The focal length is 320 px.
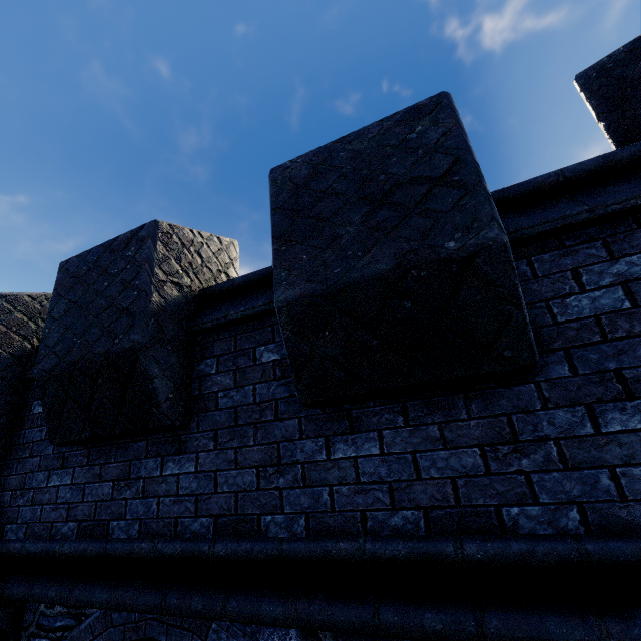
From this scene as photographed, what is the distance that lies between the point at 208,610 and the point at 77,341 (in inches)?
91.0

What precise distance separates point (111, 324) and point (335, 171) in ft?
7.04

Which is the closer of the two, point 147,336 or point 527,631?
point 527,631

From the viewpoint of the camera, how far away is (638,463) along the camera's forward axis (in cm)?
154

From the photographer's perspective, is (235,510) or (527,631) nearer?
(527,631)

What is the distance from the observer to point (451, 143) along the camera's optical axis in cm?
191

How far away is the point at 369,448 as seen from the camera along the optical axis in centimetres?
205

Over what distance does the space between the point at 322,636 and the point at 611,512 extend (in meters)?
2.03

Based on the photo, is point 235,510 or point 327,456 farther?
point 235,510

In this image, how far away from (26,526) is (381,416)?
362 centimetres

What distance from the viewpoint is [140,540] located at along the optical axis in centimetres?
247

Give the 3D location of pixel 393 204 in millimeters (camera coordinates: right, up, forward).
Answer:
(439, 700, 1939)

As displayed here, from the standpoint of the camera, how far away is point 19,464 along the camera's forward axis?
3391mm

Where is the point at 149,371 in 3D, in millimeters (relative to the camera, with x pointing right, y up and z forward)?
(-1305, -387, 2449)

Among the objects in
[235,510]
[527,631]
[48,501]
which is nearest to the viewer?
[527,631]

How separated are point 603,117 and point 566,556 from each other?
9.49 ft

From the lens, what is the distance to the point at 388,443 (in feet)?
6.60

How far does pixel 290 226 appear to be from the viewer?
2.21 metres

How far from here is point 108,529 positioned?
105 inches

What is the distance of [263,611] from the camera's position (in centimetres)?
206

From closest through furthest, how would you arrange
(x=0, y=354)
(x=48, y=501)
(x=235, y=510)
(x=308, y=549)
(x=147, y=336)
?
(x=308, y=549), (x=235, y=510), (x=147, y=336), (x=48, y=501), (x=0, y=354)

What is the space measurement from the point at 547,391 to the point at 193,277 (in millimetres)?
2947

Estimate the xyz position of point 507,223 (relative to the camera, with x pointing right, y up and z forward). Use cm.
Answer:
(123, 64, 211)
